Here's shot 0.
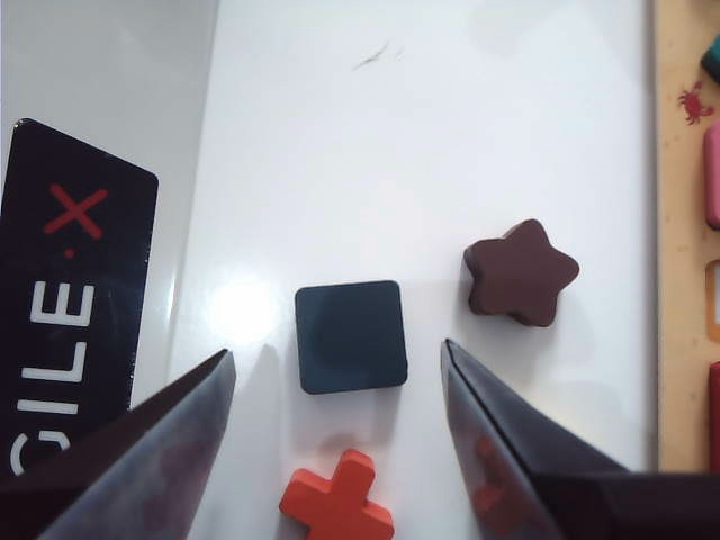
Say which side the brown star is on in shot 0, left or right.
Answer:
right
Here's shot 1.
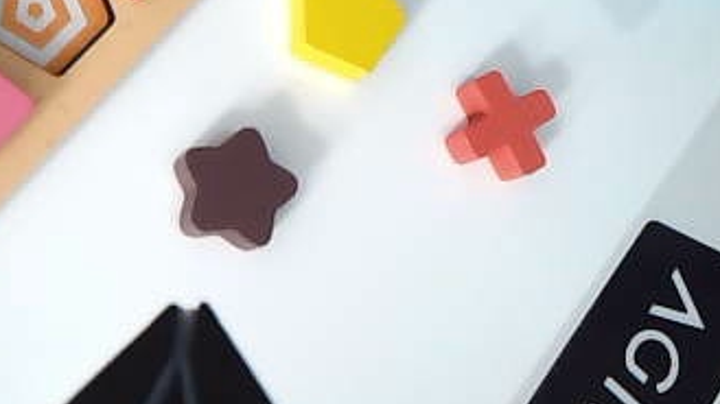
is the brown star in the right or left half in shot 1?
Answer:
left
